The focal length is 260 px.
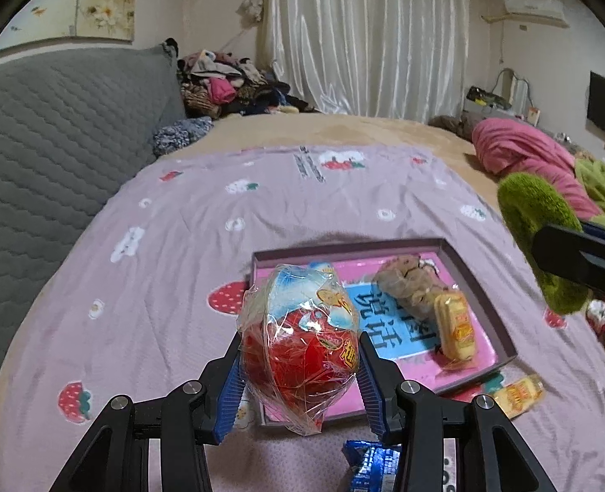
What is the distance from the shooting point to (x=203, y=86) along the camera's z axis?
4.386ft

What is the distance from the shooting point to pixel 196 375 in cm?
23.3

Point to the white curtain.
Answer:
(371, 47)

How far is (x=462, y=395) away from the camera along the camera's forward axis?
20.9 centimetres

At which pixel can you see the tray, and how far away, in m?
[485,325], 0.269 m

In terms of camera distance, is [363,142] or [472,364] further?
[363,142]

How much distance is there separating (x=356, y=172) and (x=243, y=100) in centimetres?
125.2

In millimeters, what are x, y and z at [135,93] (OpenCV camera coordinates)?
(-688, -654, 765)

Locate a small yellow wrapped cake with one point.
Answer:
[517,396]

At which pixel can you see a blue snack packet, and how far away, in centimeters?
(368, 477), 14.2 centimeters

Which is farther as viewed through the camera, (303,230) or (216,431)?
(303,230)

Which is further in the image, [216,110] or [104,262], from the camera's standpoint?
[216,110]

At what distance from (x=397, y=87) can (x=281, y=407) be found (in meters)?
2.840

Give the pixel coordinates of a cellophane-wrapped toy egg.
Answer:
(304, 340)

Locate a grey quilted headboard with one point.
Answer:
[58, 144]

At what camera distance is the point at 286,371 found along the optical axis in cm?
7.6

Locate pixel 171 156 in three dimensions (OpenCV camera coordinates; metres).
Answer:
(-0.501, -0.356, 0.865)

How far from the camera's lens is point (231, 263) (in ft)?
1.206

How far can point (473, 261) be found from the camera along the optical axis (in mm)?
371

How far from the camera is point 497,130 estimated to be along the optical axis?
64.9cm

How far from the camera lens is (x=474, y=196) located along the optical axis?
1.834ft

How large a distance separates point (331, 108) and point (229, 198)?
6.425 feet

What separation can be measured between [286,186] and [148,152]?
729 millimetres
